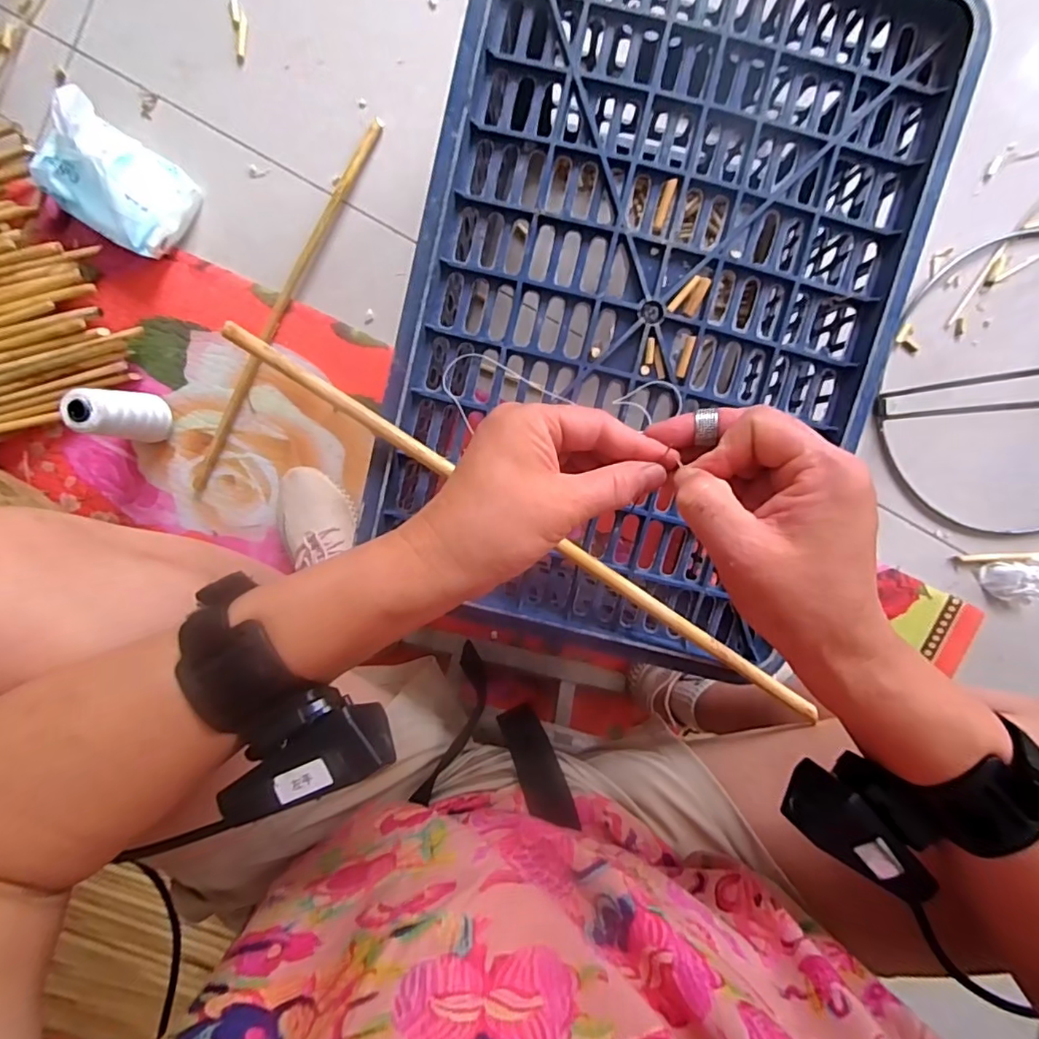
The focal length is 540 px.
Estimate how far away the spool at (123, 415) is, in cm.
59.3
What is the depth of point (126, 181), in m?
0.560
